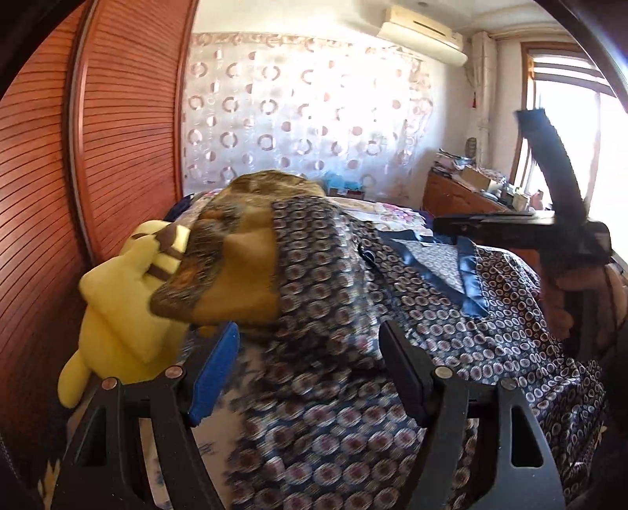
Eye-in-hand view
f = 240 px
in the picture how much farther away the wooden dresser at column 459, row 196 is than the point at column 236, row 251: 54.8 inches.
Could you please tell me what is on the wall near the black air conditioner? The air conditioner is cream-white, not black.
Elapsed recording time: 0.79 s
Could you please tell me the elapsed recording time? 0.79 s
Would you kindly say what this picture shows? It shows a bedroom with a messy bed seen from behind a black gripper, with a person's hand holding a black device on the right.
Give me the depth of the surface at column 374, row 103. 65.2 inches.
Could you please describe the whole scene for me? This is a bedroom with a bed covered in rumpled patterned bedding, and a yellow plush toy lies beside a slatted wooden panel on the left. A patterned curtain hangs at the back, with an air conditioner mounted high on the wall and a bright window on the right. Black gripper jaws are in the foreground, and a hand on the right holds a black device.
